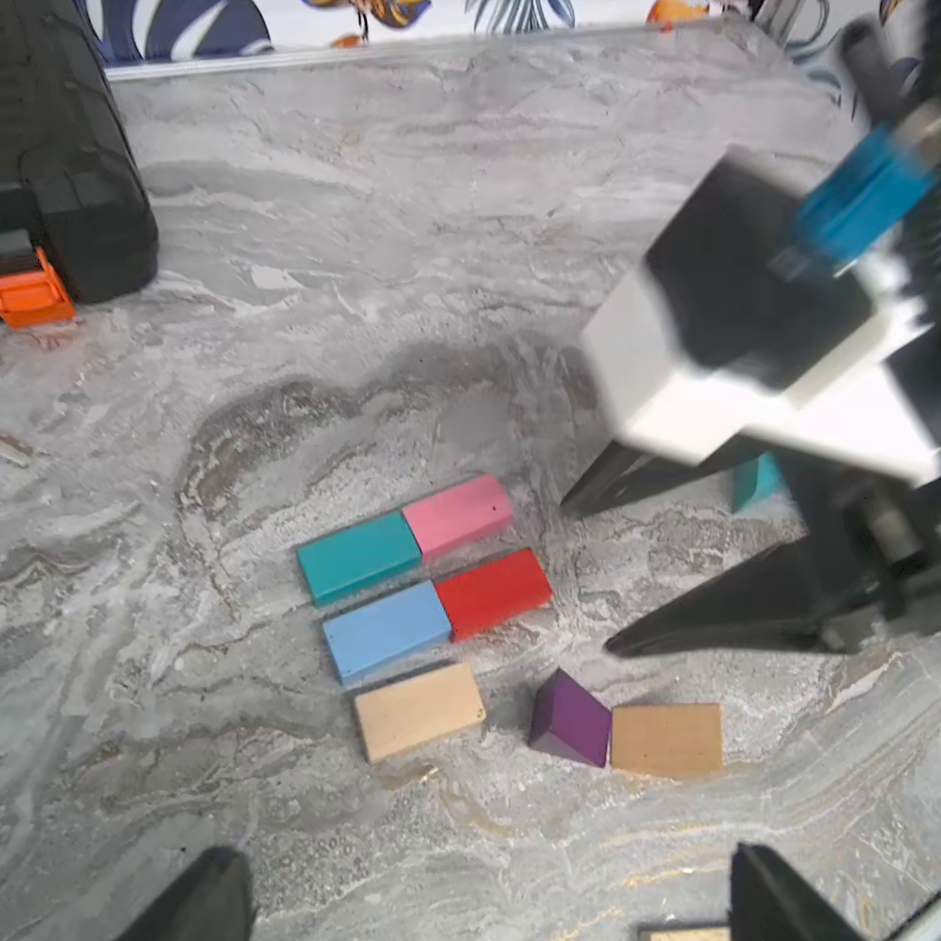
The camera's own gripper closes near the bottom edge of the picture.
> hand lined up w/ the pink block at [459, 515] to within 50 millimeters?
No.
> Along the gripper's forward direction, how far do the fingertips have left to the purple block at [573, 722]?
177 millimeters.
> How far are the tips of the gripper jaws from the plain wood block at [426, 706]?
221 millimeters.
> Give the horizontal offset in the image from the fingertips to the red block at [502, 587].
Right by 6 millimeters.
> Where does the purple block at [573, 722] sit laterally compared with the fingertips?
Right by 40 millimeters.
> Would the gripper still be short of the pink block at [459, 515] after advancing 100 millimeters in the direction it points?
Yes.
